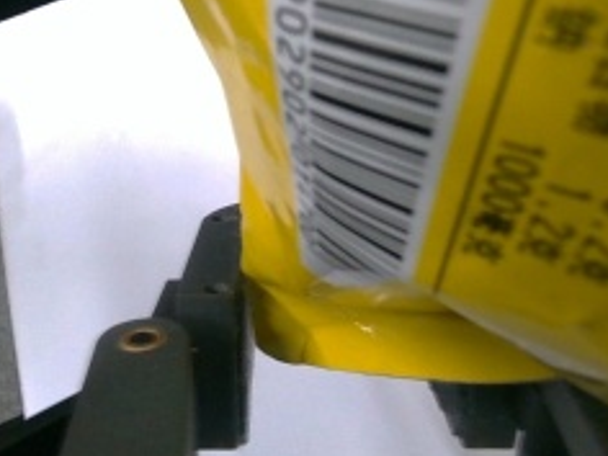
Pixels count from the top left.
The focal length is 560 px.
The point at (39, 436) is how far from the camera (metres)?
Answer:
roughly 0.065 m
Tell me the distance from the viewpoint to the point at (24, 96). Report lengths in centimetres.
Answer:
roughly 29.6 cm
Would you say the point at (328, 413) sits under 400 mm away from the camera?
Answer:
yes
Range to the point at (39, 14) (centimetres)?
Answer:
roughly 34.5 cm
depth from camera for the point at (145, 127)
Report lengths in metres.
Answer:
roughly 0.267 m
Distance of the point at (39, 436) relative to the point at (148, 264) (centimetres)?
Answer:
roughly 15.6 cm
